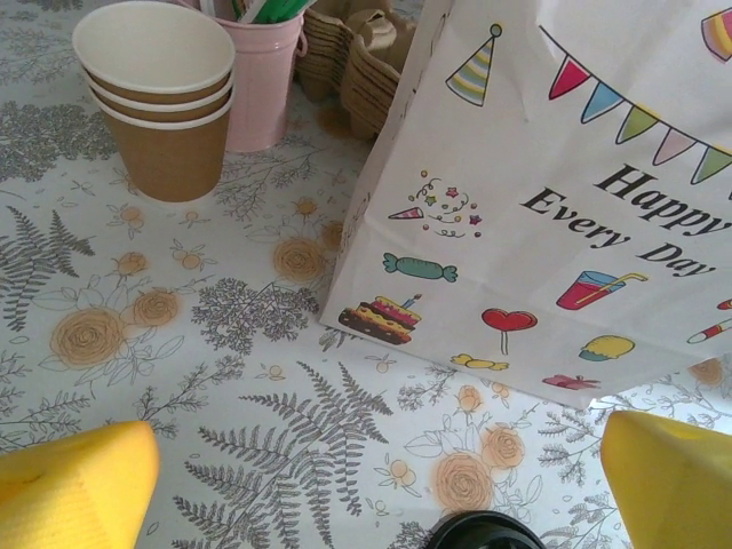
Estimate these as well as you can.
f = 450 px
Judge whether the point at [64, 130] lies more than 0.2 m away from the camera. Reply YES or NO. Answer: YES
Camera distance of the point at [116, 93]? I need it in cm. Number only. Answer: 24.5
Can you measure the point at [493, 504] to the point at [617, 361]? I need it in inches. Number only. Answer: 4.6
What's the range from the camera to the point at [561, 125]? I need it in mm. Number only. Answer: 157
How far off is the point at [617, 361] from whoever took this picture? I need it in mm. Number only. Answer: 266
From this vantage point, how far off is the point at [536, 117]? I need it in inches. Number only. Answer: 6.2
